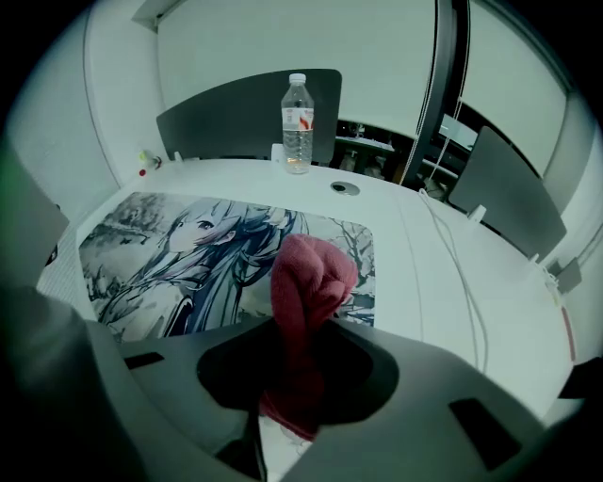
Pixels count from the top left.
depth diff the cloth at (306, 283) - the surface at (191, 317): -28 mm.
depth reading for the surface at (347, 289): 96 mm.
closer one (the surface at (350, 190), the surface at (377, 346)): The surface at (377, 346).
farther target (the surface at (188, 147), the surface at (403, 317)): The surface at (188, 147).
